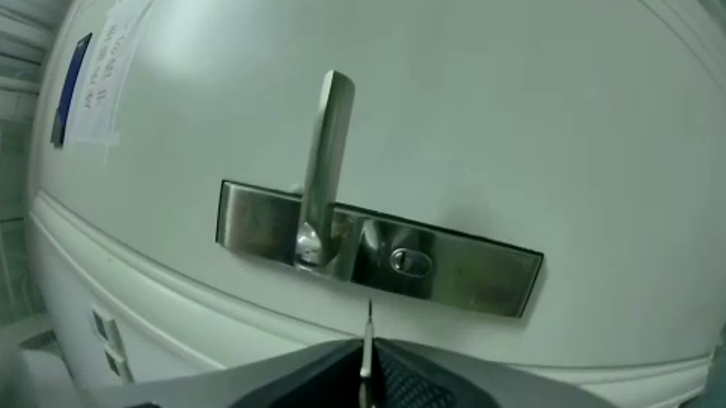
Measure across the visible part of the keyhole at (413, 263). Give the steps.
True size: about 3.7 cm
Opposite edges: (389, 257), (430, 268)
Size in pixels = sqrt((430 - 389)^2 + (268 - 257)^2) = 42 px
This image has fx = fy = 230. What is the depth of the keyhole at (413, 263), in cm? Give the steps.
Depth = focal length * true size / size in pixels = 230 * 3.7 / 42 = 20.3 cm
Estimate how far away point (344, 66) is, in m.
0.186
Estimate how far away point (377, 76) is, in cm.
18.4
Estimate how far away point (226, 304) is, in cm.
23.2
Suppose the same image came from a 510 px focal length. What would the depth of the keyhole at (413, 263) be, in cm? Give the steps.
Depth = focal length * true size / size in pixels = 510 * 3.7 / 42 = 44.9 cm
